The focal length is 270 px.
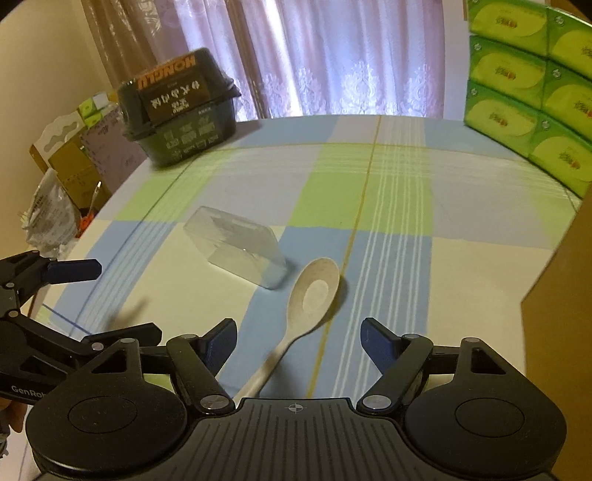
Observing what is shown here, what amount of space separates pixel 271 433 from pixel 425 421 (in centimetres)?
3.2

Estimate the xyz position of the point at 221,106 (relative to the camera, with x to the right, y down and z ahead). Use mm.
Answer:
(-115, -238, 382)

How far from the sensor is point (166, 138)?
0.371 m

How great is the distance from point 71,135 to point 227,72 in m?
0.797

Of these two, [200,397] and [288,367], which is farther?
[288,367]

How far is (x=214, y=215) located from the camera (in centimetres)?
22.7

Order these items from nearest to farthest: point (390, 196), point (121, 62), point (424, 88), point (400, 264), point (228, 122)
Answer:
point (400, 264)
point (390, 196)
point (228, 122)
point (424, 88)
point (121, 62)

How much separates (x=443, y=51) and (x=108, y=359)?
1.277 metres

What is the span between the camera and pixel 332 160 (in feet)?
1.106

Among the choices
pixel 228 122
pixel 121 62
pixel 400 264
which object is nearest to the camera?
pixel 400 264

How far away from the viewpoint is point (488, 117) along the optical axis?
300 millimetres

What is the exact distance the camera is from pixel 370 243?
0.242 m

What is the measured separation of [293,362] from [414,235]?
153 millimetres

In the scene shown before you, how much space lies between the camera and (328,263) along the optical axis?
208 millimetres

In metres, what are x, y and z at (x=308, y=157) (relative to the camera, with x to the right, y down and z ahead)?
(0.018, -0.130, 0.349)

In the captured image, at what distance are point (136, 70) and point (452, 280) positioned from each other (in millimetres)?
1702

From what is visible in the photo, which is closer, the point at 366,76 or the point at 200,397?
the point at 200,397

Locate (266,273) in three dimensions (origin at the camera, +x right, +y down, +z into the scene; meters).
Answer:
(-0.023, 0.013, 0.228)

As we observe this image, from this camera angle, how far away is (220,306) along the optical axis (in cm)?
22.9

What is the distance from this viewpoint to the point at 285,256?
0.821ft

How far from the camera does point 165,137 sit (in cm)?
36.8

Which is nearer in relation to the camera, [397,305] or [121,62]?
[397,305]

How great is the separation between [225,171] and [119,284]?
0.208 metres
